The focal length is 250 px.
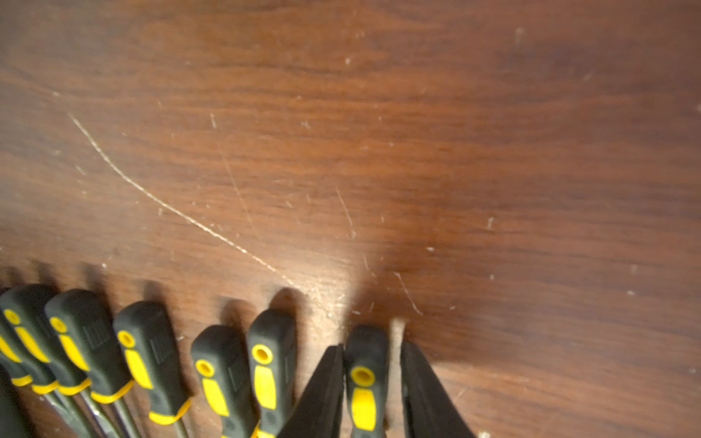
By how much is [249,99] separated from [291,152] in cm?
2.2

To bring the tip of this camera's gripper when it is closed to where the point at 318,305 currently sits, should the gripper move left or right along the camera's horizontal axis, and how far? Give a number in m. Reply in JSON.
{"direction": "left", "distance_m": 0.022}

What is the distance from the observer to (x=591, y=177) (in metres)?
0.071

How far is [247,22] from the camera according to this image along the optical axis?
3.04 inches

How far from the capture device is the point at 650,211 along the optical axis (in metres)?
0.071

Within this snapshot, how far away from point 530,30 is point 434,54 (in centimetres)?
2.5

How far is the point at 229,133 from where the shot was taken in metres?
0.088

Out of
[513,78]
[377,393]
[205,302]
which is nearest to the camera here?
[513,78]

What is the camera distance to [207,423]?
0.444ft

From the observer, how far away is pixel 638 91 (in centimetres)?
6.4

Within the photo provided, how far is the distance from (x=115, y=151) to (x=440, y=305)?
14.0 centimetres

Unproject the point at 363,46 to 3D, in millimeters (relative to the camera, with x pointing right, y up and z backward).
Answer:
(1, 48, -73)

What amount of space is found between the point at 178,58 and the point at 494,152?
0.109 metres

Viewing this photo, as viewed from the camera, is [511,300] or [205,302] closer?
[511,300]

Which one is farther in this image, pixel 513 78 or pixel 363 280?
pixel 363 280

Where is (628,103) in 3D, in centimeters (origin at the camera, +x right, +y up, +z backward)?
(7.2, 2.9, -6.5)

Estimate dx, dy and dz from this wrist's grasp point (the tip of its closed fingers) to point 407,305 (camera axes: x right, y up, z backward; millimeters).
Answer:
(13, 21, 2)

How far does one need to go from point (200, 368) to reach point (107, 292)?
69 mm

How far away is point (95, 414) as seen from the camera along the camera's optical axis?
0.489 feet

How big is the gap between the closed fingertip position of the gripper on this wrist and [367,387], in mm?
9

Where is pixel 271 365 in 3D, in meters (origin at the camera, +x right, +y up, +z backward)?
(-0.034, -0.053, -0.096)

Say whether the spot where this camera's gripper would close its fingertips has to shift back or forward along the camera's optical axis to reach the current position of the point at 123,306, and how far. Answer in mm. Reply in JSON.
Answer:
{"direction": "forward", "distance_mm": 29}

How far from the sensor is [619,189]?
71 mm

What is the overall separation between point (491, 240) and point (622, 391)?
0.233ft

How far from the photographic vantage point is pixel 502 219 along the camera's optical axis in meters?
0.079

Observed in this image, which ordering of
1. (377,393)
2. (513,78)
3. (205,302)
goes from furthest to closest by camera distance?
(205,302) > (377,393) > (513,78)
